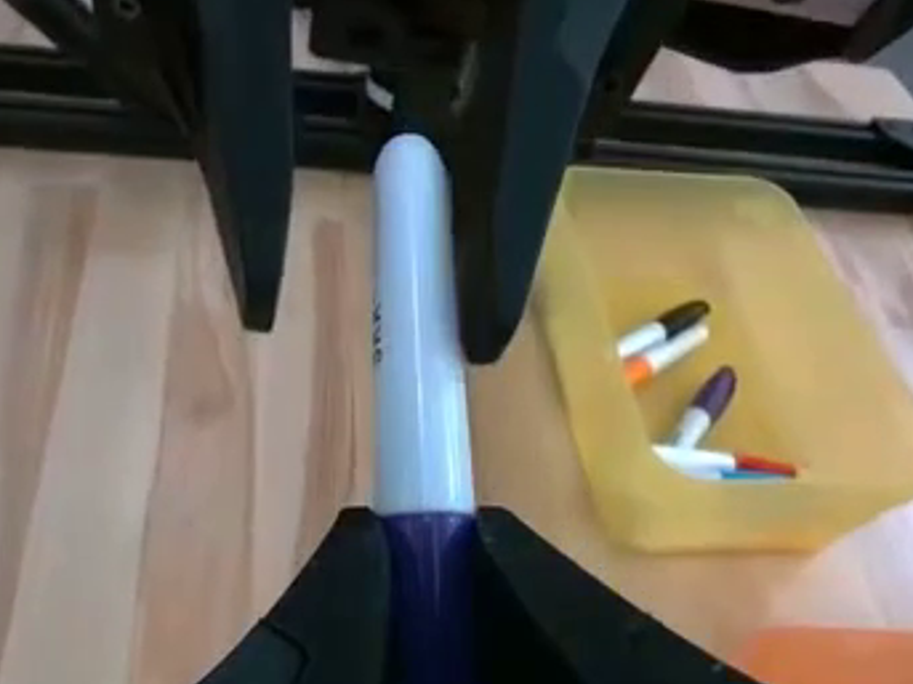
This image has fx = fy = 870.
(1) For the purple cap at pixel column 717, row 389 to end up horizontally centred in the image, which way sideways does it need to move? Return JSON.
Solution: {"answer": "left"}
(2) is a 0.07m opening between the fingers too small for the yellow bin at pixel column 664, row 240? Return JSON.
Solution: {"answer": true}
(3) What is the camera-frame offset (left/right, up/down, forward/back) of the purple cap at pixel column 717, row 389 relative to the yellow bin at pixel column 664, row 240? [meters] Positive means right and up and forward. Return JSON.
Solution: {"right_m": 0.01, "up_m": -0.08, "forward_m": -0.05}
